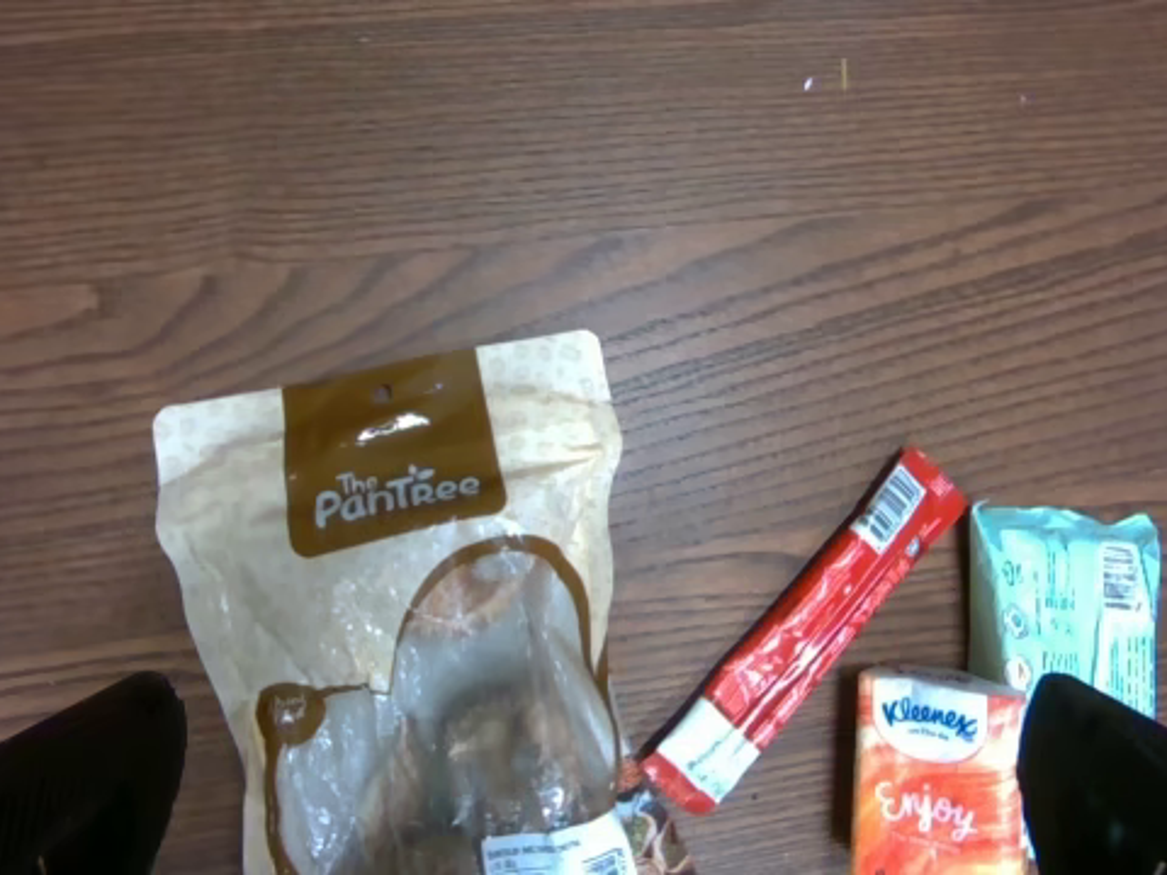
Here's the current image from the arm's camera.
The straight-line distance between the teal packet at (1063, 596) and the red stick pack at (820, 618) is nine centimetres.
The straight-line distance between the orange Kleenex pack at (942, 766) and the brown snack pouch at (395, 560) is twenty centimetres.
Width-wise, the red stick pack at (820, 618) comes in at three centimetres.
Taking its longest dimension, the red stick pack at (820, 618) measures about sixteen centimetres.
Between the teal packet and the brown snack pouch, the nearer to the camera turns out to be the brown snack pouch.
